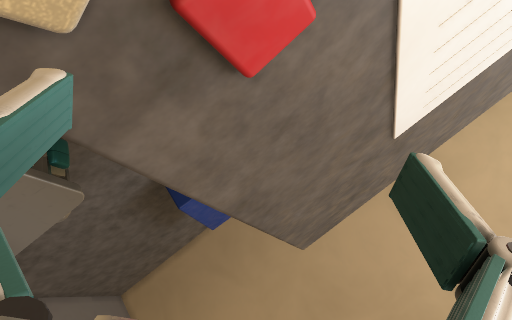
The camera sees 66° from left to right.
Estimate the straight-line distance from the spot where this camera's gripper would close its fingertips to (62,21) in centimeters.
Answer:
14.2

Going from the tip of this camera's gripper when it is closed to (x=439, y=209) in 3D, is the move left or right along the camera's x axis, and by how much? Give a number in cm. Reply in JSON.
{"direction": "right", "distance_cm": 7.3}

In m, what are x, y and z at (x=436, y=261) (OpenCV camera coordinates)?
(0.065, 0.037, 0.142)

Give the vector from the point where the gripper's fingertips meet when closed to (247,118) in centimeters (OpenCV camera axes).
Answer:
(-0.5, -4.0, 29.4)

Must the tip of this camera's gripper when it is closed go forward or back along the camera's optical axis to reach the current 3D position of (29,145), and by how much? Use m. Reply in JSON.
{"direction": "back", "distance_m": 0.041}

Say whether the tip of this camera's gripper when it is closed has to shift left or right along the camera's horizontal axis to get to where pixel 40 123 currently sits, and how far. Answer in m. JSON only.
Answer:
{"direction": "left", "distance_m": 0.069}

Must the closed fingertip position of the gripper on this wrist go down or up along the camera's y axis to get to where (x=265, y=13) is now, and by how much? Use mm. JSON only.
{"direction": "up", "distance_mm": 110}

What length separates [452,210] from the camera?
0.140 m

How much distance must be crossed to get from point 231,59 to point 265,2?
0.185 feet

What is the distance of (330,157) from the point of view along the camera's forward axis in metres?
0.736

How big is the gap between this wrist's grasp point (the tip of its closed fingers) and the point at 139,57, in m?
0.176

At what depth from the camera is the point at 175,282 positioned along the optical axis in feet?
9.049

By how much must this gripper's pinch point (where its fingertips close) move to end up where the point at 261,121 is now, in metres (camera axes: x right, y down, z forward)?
(0.012, -0.038, 0.318)

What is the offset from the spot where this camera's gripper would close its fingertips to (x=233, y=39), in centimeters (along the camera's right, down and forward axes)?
(-1.4, -9.0, 15.3)

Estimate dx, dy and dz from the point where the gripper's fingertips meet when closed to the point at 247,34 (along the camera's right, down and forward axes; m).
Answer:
(-0.002, -0.095, 0.158)

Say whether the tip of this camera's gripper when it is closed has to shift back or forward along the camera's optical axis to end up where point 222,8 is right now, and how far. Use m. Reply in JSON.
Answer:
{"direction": "forward", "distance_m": 0.121}

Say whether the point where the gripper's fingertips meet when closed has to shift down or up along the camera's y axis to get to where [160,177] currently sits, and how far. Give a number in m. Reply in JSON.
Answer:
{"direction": "down", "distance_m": 0.030}

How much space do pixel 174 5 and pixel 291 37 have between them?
12.9 centimetres

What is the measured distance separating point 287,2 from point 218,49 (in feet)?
0.227

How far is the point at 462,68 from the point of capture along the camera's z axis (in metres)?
0.751
